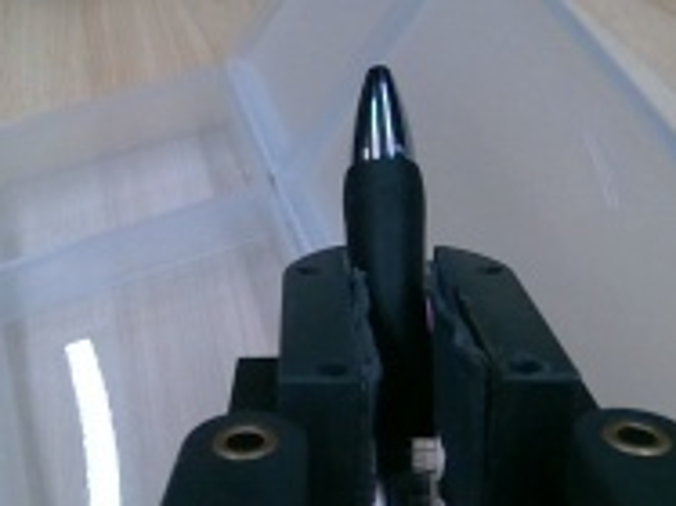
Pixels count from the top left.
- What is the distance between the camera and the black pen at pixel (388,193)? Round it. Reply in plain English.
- The camera sees the black pen at pixel (388,193) at a depth of 10cm.
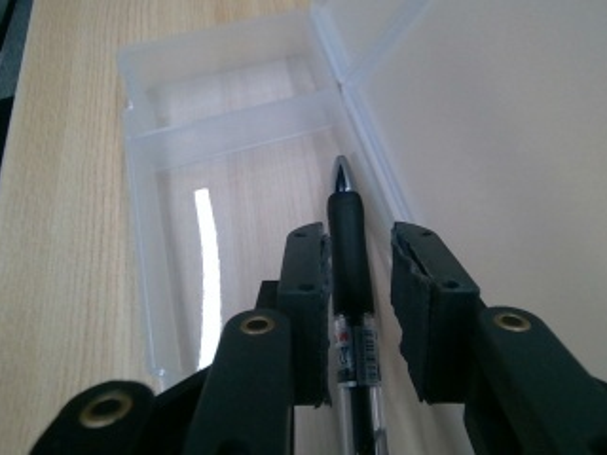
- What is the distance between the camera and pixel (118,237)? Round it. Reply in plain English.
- The camera sees pixel (118,237) at a depth of 14cm.
